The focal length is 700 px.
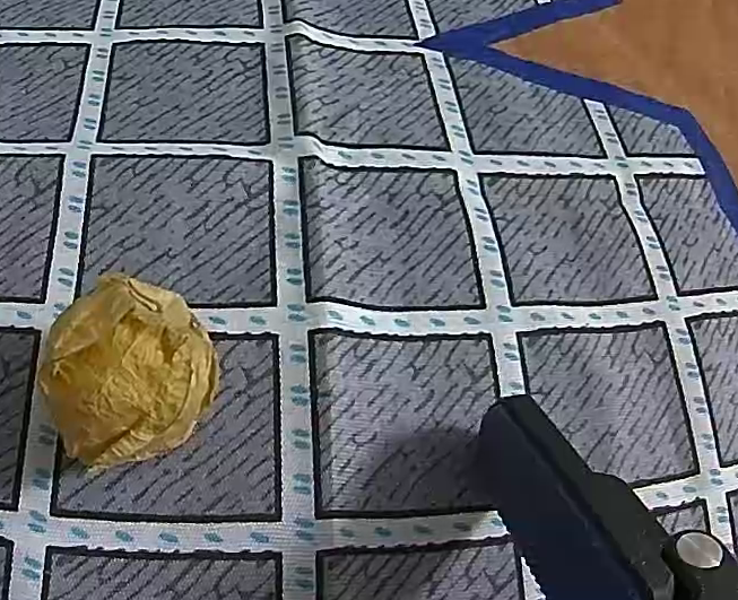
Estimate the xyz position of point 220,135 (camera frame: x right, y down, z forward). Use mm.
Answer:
(-32, -36, 145)

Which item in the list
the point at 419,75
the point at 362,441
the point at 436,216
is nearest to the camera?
the point at 362,441

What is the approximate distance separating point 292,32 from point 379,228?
0.059m

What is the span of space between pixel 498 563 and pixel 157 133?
0.110 metres

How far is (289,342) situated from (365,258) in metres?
0.024

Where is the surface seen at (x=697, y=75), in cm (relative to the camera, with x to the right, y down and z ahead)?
(10.4, -6.2, 18.9)

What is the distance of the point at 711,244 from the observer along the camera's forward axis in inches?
6.22

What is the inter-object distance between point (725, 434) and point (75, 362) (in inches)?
5.03

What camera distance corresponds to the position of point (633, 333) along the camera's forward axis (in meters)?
0.143

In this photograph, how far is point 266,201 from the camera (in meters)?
0.139

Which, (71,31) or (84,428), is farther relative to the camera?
(71,31)

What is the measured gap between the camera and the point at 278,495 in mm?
112

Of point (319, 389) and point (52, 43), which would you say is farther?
point (52, 43)

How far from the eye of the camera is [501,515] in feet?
0.360

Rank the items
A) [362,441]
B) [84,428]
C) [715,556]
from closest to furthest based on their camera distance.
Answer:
[715,556]
[84,428]
[362,441]

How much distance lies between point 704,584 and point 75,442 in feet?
0.286

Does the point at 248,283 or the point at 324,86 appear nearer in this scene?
the point at 248,283

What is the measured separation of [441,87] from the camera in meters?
0.166

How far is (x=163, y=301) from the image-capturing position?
101 millimetres

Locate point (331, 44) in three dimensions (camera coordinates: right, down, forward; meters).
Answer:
(-0.008, -0.063, 0.166)

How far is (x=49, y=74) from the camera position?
144 millimetres

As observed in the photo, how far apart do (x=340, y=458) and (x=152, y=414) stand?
0.035 meters

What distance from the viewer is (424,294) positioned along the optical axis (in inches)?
5.37
